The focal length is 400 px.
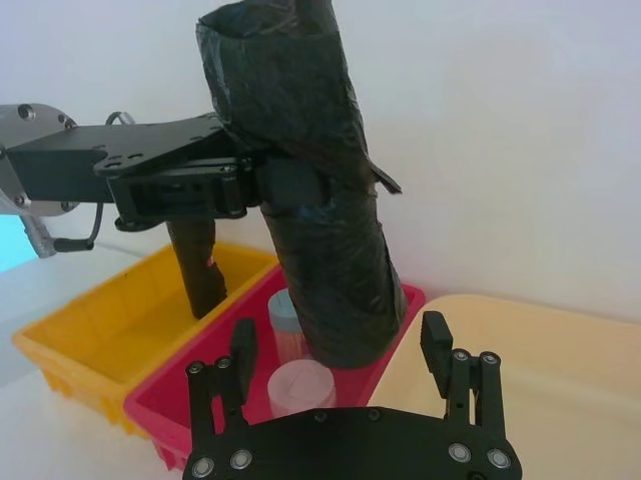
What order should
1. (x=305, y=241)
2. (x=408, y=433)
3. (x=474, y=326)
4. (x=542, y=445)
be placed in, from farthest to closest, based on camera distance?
1. (x=474, y=326)
2. (x=542, y=445)
3. (x=305, y=241)
4. (x=408, y=433)

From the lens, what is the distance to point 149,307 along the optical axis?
20.33 inches

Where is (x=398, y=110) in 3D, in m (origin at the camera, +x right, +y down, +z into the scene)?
(0.069, -0.118, 0.356)

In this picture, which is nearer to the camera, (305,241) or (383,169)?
(305,241)

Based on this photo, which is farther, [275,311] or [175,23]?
[175,23]

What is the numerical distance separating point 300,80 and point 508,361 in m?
0.365

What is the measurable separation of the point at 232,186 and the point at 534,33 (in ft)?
0.855

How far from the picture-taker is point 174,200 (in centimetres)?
14.3

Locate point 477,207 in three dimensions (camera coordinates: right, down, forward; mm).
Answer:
(141, -30, 358)

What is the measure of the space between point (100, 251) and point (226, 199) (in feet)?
2.114

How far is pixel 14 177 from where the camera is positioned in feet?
0.593

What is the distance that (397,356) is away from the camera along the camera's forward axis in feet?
1.053

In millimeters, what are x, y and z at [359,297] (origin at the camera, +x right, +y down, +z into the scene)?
(16, 25, 168)

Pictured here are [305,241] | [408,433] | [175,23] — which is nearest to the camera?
[408,433]

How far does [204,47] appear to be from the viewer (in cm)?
12.6

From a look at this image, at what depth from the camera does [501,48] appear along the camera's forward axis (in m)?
0.290

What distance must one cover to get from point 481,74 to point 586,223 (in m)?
0.146

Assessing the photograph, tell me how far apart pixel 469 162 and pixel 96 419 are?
42.1 centimetres

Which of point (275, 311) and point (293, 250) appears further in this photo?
point (275, 311)

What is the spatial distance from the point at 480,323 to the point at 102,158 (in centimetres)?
35.0

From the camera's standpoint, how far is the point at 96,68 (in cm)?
53.2

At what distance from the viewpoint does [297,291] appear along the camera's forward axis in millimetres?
174

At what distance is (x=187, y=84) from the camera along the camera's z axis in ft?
1.513
